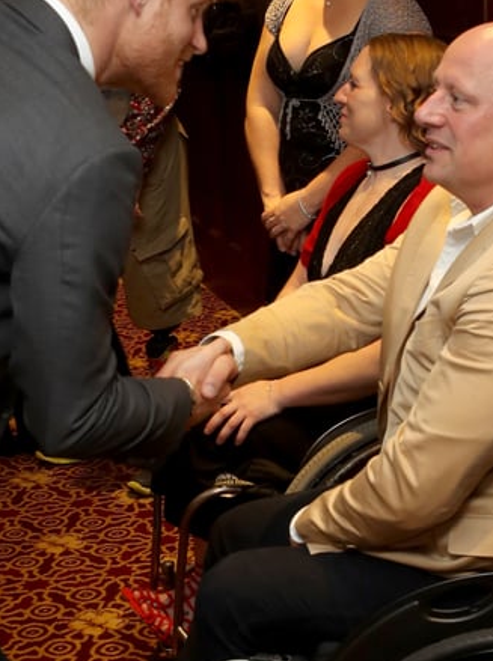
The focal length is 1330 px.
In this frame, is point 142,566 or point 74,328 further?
point 142,566

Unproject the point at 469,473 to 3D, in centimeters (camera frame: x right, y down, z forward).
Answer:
(30, 19, 180)

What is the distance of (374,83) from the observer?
2.54m

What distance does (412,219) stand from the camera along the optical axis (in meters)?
2.30

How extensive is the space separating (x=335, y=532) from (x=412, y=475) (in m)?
0.19

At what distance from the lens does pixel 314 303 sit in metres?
2.42

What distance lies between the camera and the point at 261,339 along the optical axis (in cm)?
237

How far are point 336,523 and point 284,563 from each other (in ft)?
0.34

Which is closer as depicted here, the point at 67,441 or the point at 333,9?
the point at 67,441

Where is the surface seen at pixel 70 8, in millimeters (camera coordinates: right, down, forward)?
(-213, -389, 1601)

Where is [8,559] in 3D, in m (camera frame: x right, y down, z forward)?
(-0.61, 0.59, 3.39)

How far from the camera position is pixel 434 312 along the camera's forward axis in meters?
1.91

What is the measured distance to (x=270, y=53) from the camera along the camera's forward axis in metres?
3.76

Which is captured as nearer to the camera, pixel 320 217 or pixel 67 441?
pixel 67 441

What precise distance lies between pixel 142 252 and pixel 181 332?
43.7 inches

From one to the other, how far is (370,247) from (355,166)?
29 centimetres

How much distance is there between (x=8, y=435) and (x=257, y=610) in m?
2.29

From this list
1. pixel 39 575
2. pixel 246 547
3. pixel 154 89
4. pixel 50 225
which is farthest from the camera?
pixel 39 575

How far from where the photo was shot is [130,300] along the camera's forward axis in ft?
13.1

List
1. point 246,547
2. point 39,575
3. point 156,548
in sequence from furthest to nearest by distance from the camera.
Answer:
point 39,575 → point 156,548 → point 246,547

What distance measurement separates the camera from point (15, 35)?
154 cm

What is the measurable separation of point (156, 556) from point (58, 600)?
595 millimetres

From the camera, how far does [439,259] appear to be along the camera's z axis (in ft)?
6.79
